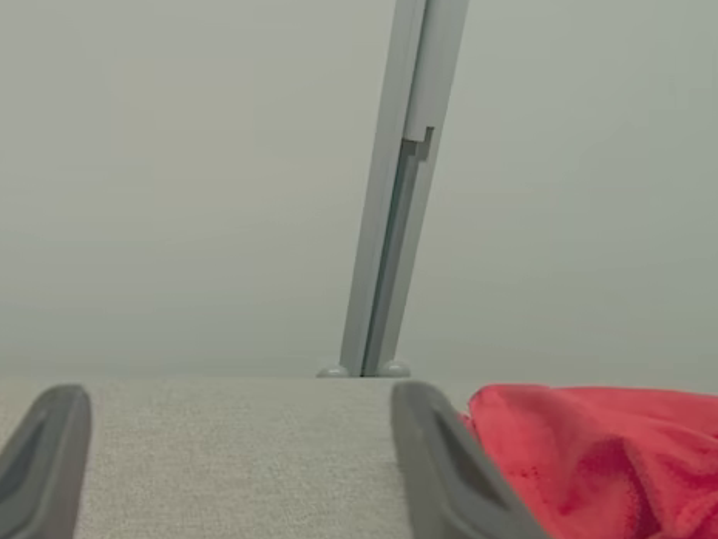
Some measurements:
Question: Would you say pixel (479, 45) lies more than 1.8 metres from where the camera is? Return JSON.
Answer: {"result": false}

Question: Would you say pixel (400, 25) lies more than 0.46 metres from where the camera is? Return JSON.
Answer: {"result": true}

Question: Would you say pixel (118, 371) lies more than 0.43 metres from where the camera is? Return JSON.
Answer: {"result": true}

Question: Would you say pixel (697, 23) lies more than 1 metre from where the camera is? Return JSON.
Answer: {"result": false}

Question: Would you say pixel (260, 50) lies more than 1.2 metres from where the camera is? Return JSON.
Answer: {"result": false}

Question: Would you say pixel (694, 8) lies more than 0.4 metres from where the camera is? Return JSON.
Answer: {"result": true}

